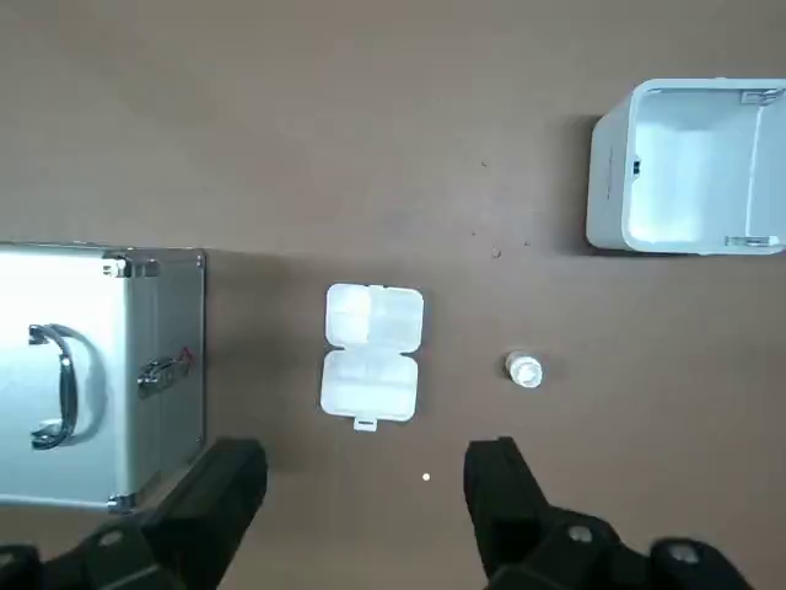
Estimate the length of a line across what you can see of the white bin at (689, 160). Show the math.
Actual size ≈ 14.6 cm
Edge pixels: (685, 80), (685, 252)
Size in the image = 252 − 80 = 172 px
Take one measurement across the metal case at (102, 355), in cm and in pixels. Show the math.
Actual size ≈ 24.2 cm
Edge pixels: (102, 246), (102, 508)
Size in the image = 508 − 246 = 262 px
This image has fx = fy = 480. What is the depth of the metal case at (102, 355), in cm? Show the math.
Distance from the camera = focal length × actual size / size in the image = 480 × 24.2 / 262 = 44.3 cm
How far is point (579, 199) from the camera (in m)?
0.532
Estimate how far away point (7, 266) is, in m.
0.416
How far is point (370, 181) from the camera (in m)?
0.544
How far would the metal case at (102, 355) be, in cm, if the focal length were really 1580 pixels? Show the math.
Distance from the camera = focal length × actual size / size in the image = 1580 × 24.2 / 262 = 145.9 cm
